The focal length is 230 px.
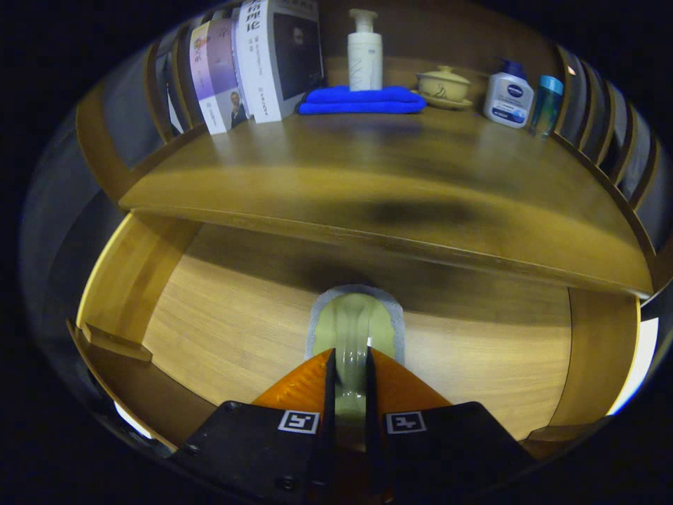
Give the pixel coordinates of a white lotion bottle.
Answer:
(507, 95)

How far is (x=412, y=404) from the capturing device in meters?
0.066

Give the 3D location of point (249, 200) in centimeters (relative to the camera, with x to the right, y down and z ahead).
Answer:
(-5.2, -3.6, 12.7)

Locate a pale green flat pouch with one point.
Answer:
(355, 322)

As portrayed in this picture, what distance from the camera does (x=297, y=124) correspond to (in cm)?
19.6

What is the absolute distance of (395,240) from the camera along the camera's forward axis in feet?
0.326

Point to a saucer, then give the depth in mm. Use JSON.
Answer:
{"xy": [445, 103], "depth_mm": 207}

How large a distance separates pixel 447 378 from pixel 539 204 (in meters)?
0.164

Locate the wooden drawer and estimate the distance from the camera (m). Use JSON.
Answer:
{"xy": [232, 337], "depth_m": 0.182}

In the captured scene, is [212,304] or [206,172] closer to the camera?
[206,172]

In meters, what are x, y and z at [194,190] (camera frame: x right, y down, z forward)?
(-0.109, -0.055, 0.145)

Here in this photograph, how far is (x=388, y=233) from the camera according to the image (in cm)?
10.0

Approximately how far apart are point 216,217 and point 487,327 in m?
0.229

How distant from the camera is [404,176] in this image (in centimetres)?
12.6

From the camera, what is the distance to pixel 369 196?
11.7cm

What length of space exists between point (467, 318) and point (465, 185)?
5.05 inches

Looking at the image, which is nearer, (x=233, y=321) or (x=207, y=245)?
(x=233, y=321)

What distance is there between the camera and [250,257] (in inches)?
9.13

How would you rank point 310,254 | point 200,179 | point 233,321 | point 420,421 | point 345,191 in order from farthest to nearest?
point 310,254
point 233,321
point 200,179
point 345,191
point 420,421

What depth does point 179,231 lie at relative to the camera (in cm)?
23.4

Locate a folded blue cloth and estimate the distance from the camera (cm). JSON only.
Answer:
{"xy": [362, 96], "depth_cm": 19.0}

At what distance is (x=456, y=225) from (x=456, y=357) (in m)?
0.129

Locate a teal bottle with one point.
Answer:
(546, 104)
